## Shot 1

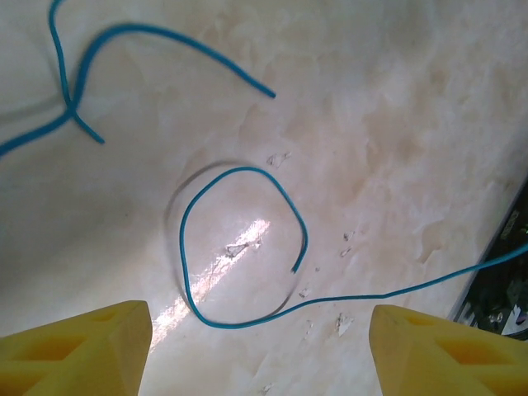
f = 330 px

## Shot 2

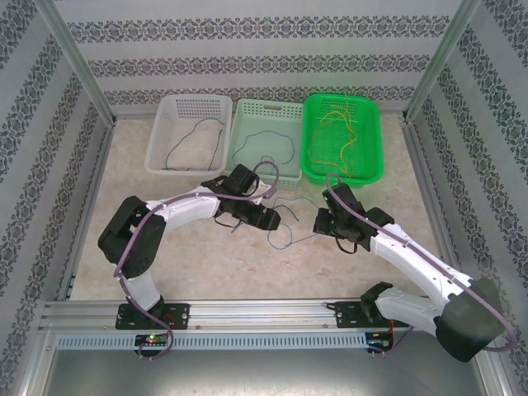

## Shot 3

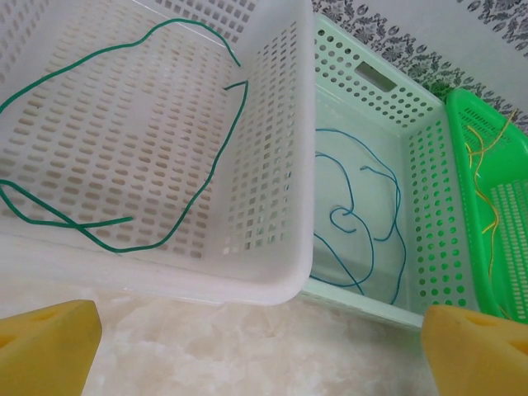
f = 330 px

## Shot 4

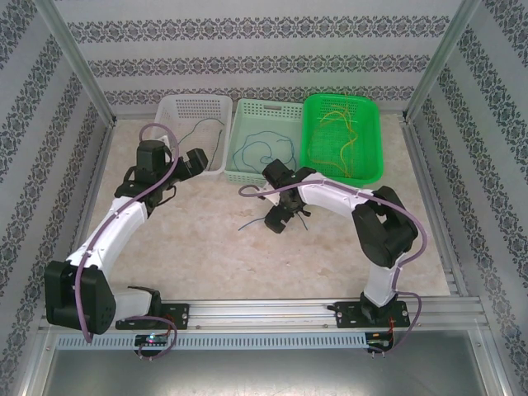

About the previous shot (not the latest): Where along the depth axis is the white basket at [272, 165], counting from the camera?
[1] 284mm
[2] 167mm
[1]
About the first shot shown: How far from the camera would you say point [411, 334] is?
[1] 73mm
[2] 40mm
[1]
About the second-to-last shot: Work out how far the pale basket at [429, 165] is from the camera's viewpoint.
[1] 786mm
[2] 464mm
[2]
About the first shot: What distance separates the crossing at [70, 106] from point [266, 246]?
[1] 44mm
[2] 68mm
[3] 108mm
[3]
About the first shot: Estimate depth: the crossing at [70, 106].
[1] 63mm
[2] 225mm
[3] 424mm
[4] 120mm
[4]
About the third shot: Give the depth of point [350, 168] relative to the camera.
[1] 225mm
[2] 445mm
[2]
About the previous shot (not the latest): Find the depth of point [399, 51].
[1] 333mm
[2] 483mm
[2]
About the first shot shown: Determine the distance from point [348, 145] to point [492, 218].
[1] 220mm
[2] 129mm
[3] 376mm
[1]
